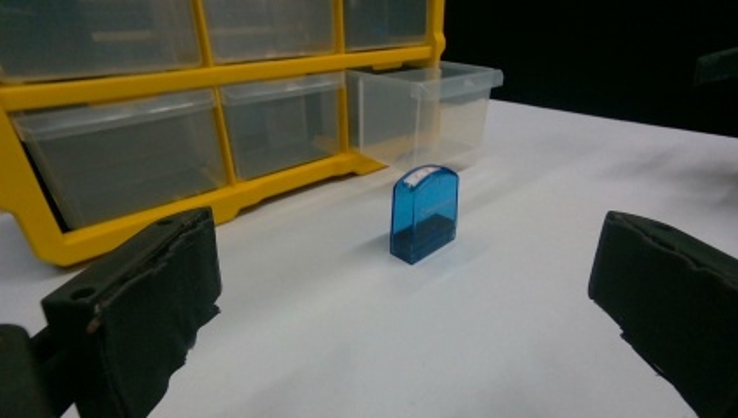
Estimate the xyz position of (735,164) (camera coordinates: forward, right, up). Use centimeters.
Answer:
(41.0, 40.0, 4.9)

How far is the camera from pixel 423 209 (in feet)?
0.82

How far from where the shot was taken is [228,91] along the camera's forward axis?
288mm

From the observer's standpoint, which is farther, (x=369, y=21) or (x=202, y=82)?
(x=369, y=21)

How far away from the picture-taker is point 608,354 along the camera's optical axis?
191 mm

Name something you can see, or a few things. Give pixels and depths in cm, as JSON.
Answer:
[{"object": "blue box", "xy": [423, 215], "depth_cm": 25.2}]

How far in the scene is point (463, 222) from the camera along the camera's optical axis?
0.31 meters

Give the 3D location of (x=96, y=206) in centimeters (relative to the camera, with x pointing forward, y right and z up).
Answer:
(26.5, -19.2, 0.2)

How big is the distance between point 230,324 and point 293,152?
0.18 meters

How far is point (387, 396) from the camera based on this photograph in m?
0.17

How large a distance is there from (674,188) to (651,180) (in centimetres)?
2.3

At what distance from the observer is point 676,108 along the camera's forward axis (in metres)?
0.64

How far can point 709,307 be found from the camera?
0.06 metres

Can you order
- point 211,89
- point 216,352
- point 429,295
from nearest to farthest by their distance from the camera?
point 216,352
point 429,295
point 211,89

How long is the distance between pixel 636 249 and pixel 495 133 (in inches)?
19.14

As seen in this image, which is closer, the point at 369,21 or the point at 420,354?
the point at 420,354

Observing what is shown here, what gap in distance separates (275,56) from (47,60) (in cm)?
15.0

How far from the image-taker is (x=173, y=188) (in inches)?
11.57
